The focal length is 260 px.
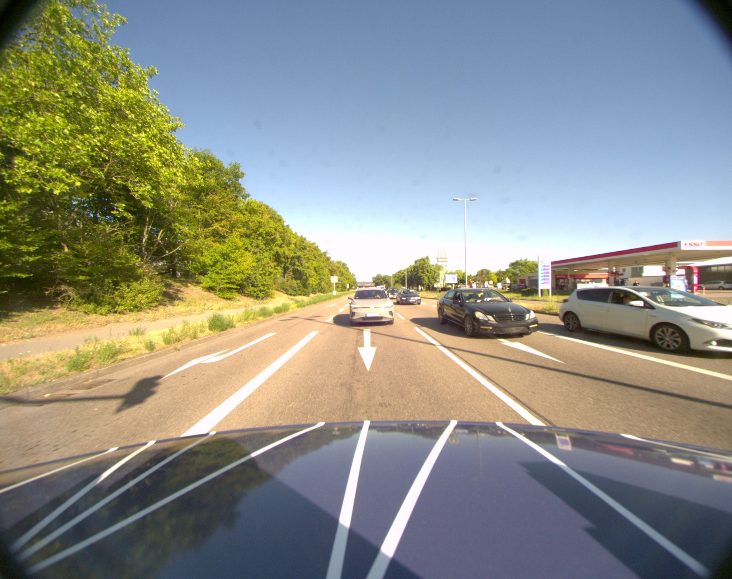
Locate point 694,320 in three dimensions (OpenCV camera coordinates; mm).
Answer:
(6726, 576, 5292)

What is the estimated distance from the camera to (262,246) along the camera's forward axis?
25.4 m

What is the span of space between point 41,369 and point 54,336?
13.9 feet

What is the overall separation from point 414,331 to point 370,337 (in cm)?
194

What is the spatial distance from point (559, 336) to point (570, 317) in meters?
0.69

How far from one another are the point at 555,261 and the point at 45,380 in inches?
2343

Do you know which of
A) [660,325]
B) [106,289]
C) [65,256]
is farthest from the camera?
[106,289]

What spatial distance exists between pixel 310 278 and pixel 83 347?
3657cm

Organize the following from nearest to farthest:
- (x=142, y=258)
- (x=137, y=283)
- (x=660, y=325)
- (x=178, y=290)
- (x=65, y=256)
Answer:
(x=660, y=325) → (x=65, y=256) → (x=137, y=283) → (x=142, y=258) → (x=178, y=290)

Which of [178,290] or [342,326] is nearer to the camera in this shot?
[342,326]

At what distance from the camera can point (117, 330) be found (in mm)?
9843

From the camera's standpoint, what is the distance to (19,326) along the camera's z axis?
808 cm

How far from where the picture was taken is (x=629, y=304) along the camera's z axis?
6.94 meters

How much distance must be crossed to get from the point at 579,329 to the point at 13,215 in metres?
16.8

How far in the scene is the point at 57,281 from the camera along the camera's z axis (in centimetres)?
929

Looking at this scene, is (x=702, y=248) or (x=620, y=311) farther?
(x=702, y=248)

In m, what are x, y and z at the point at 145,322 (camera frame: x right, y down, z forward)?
(-9.78, 1.33, 11.35)

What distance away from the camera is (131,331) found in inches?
382

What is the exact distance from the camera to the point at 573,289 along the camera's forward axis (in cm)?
4714

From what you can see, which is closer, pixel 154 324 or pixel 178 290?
pixel 154 324

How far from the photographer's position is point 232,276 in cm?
2095

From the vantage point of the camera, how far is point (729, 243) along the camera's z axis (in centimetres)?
2853

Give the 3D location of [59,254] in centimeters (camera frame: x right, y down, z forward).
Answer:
(-1200, -149, 1002)
